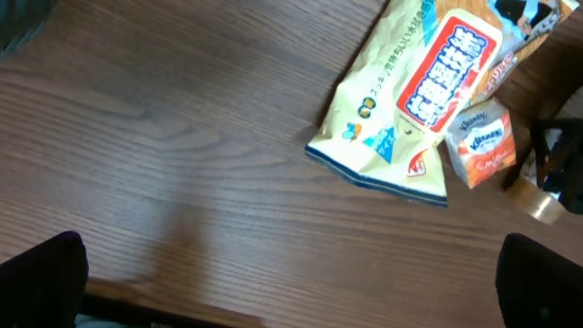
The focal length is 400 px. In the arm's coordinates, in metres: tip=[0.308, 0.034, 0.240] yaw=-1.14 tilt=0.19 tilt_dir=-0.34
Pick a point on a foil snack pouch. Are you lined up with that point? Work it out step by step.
Foil snack pouch: pixel (475, 10)
Spot straight below the gripper: (247, 60)
Offset right in the picture ≈ 0.186 m
Offset up in the picture ≈ 0.043 m
Picture right, in the arm's axes = (cos(yaw), sin(yaw)) = (cos(-1.14), sin(-1.14)) = (0.418, -0.909)
Picture up, in the arm's axes = (-sin(yaw), cos(yaw)) = (0.909, 0.418)
Move = offset right * picture right + offset up * picture up = 0.186 * (0.418, -0.909) + 0.043 * (0.909, 0.418) = (0.117, -0.151) m
New position = tip + move = (0.308, 0.034) + (0.117, -0.151) = (0.425, -0.117) m
Distance to move = sqrt(0.117^2 + (-0.151)^2) = 0.191 m
Lined up (within 0.02 m)? 0.191 >= 0.02, so no
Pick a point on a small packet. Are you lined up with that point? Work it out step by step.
Small packet: pixel (481, 139)
Spot straight below the gripper: (247, 60)
Offset right in the picture ≈ 0.199 m
Offset up in the picture ≈ -0.065 m
Picture right, in the arm's axes = (cos(yaw), sin(yaw)) = (cos(-1.14), sin(-1.14)) = (0.418, -0.909)
Picture up, in the arm's axes = (-sin(yaw), cos(yaw)) = (0.909, 0.418)
Move = offset right * picture right + offset up * picture up = 0.199 * (0.418, -0.909) + (-0.065) * (0.909, 0.418) = (0.024, -0.208) m
New position = tip + move = (0.308, 0.034) + (0.024, -0.208) = (0.332, -0.174) m
Distance to move = sqrt(0.024^2 + (-0.208)^2) = 0.209 m
Lined up (within 0.02 m)? 0.209 >= 0.02, so no
